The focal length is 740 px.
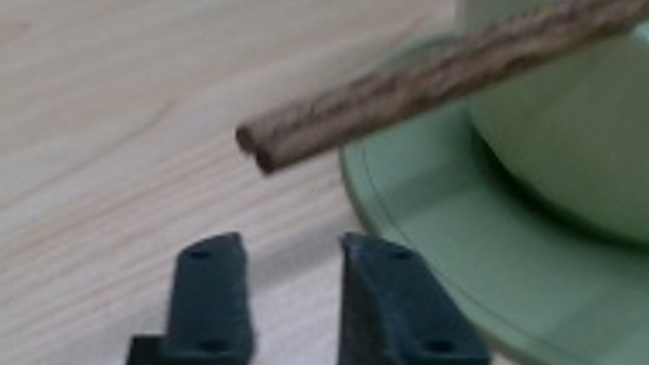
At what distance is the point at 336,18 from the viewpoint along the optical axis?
0.929 feet

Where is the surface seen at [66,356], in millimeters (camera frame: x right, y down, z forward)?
(-57, 38, 154)

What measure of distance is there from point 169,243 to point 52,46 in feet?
0.319

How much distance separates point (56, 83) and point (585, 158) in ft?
0.501

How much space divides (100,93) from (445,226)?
112 millimetres

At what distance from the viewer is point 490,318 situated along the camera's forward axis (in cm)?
18.0

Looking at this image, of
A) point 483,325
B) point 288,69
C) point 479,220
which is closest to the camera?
point 483,325

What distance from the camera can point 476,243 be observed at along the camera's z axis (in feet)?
0.646

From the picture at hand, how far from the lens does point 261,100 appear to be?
0.779ft

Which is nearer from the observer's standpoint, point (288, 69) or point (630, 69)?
point (630, 69)

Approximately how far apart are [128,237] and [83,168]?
2.9cm

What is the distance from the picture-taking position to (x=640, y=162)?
16.9 cm

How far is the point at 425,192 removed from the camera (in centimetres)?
20.7

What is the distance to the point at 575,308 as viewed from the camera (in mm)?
186

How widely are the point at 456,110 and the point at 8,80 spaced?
139 millimetres

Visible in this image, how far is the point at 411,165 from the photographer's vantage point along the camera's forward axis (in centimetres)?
21.5

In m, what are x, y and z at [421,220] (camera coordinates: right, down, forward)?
(0.025, 0.010, 0.200)

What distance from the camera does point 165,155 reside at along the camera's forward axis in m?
0.210

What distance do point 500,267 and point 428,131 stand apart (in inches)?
2.08

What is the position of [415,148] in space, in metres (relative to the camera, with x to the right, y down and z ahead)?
(0.025, -0.009, 0.222)

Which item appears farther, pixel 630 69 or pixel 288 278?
pixel 288 278

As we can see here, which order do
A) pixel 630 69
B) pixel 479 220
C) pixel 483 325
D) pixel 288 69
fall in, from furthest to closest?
1. pixel 288 69
2. pixel 479 220
3. pixel 483 325
4. pixel 630 69
